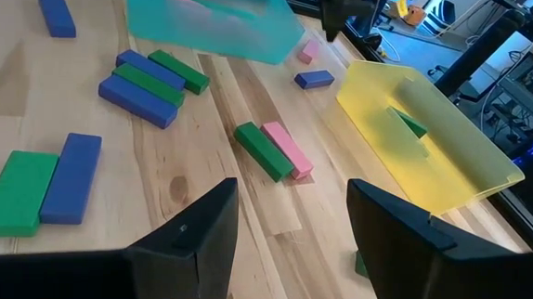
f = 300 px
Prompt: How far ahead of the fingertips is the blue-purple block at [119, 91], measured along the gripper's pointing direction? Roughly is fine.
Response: 20 centimetres

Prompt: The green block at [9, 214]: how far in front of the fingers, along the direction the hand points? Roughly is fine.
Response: 7 centimetres

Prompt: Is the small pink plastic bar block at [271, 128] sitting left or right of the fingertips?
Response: left

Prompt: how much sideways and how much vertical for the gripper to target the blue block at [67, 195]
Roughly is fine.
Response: left 16 centimetres; down 6 centimetres

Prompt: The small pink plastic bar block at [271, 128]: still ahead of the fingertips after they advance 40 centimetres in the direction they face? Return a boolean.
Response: false

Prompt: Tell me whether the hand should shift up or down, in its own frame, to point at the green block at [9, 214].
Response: down

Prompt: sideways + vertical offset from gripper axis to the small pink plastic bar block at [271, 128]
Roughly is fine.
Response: left 1 centimetre; down 6 centimetres

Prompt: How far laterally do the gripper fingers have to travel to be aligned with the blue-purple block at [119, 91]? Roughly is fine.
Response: left 16 centimetres

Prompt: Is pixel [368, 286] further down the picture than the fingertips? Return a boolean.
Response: true

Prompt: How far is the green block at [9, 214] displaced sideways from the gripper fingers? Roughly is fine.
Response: left 18 centimetres

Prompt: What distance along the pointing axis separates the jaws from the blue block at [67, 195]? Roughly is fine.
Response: 9 centimetres

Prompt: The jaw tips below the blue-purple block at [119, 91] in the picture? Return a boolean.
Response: true

